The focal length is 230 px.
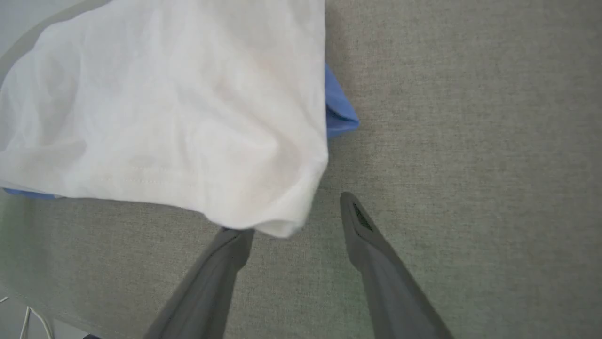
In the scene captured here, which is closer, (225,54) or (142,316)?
(225,54)

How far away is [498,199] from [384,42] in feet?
0.372

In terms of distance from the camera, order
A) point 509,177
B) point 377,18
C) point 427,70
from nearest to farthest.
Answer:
point 509,177 → point 427,70 → point 377,18

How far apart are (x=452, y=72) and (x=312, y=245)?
126 mm

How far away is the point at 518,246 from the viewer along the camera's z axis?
10.0cm

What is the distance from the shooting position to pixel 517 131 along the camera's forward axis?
0.113 meters

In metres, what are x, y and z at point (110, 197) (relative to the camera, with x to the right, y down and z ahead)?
(-0.136, 0.021, 0.164)

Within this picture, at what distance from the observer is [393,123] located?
13.0 cm

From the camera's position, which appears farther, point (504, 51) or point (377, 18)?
point (377, 18)

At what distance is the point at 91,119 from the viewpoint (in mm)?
176

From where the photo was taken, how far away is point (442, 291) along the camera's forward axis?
10.3 centimetres

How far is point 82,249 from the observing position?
0.169 m

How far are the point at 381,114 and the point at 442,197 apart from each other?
55 millimetres

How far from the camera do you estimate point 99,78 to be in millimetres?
174

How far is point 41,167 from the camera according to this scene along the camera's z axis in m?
0.178

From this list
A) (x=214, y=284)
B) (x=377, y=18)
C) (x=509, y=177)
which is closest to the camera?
(x=214, y=284)

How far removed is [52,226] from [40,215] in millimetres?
21

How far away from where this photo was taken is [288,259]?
128 millimetres

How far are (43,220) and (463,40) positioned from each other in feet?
1.125

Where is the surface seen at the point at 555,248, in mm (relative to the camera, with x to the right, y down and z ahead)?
(115, 36, 97)

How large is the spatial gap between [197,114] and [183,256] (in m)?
0.091

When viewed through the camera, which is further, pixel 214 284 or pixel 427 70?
pixel 427 70

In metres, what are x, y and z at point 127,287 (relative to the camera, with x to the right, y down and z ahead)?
(-0.117, 0.081, 0.154)
